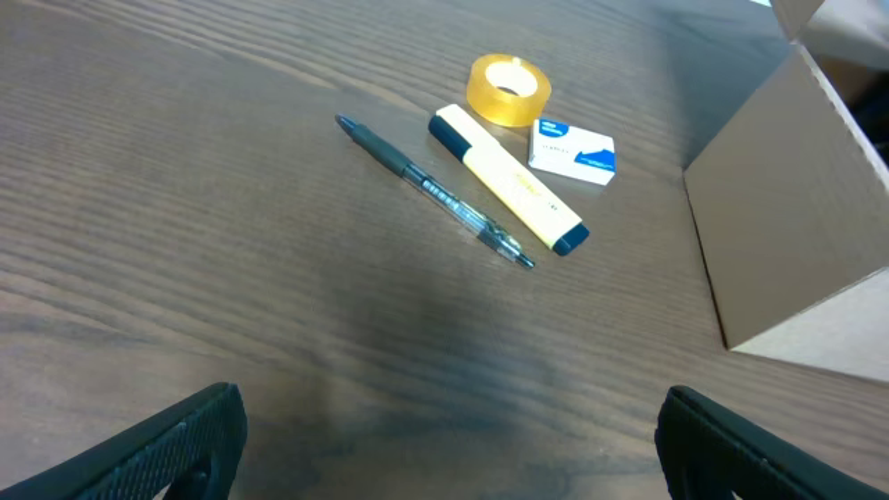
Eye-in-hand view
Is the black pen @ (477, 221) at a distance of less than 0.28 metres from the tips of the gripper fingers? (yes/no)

Yes

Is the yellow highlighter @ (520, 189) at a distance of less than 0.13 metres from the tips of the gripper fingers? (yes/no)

No

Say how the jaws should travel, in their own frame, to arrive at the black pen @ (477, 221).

Right 0.016 metres, then down 0.022 metres, then forward 0.156 metres

